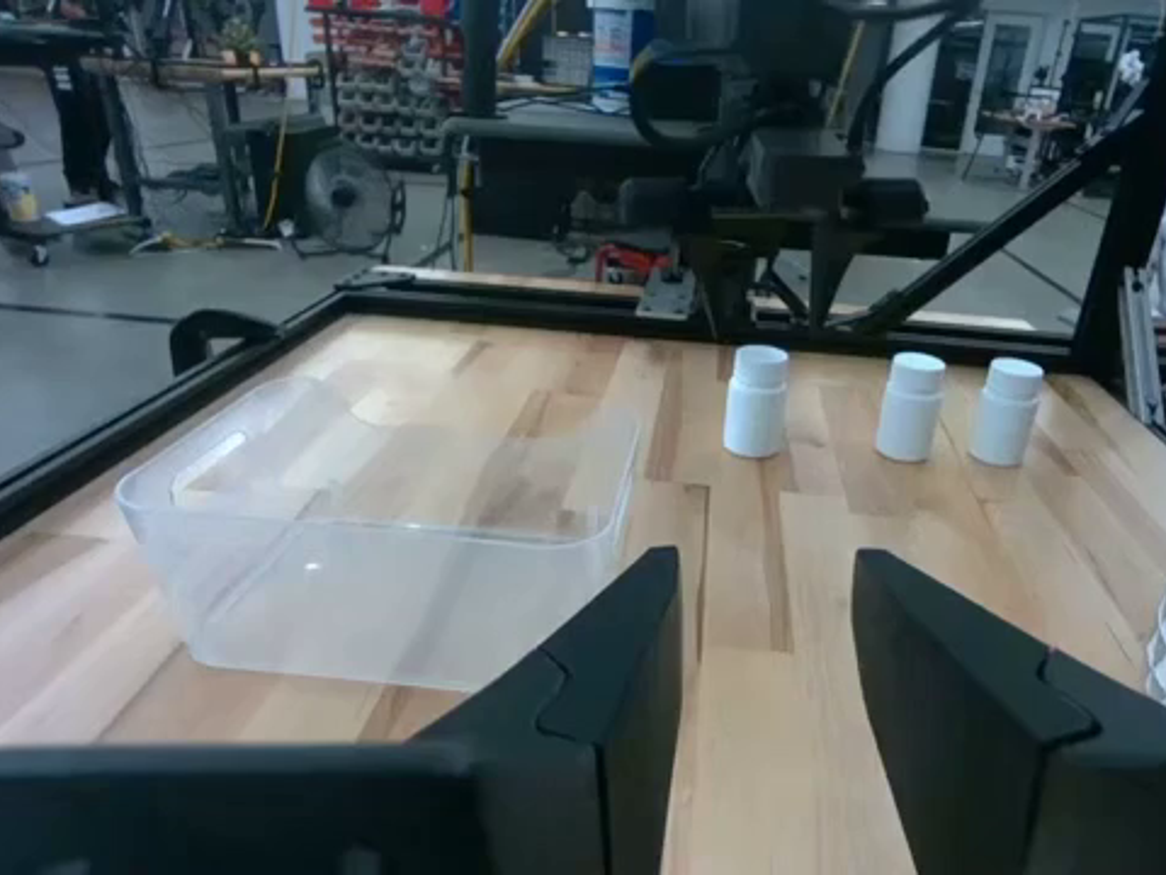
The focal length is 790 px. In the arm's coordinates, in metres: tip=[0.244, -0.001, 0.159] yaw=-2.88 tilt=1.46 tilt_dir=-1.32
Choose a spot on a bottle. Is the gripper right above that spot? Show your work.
Bottle: at (917, 385)
Where the gripper would land: below the picture
Offset right in the picture ≈ 0.130 m
Offset up in the picture ≈ 0.357 m
Picture right, in the arm's axes = (cos(yaw), sin(yaw)) = (cos(-2.88), sin(-2.88)) = (-0.966, -0.259)
Picture up, in the arm's axes = (-sin(yaw), cos(yaw)) = (0.259, -0.966)
Move = offset right * picture right + offset up * picture up = 0.130 * (-0.966, -0.259) + 0.357 * (0.259, -0.966) = (-0.033, -0.379) m
Goal = tip + move = (0.244, -0.001) + (-0.033, -0.379) = (0.211, -0.380) m
Length of the move = sqrt((-0.033)^2 + (-0.379)^2) = 0.380 m
Lined up (within 0.02 m)? 0.380 >= 0.02, so no
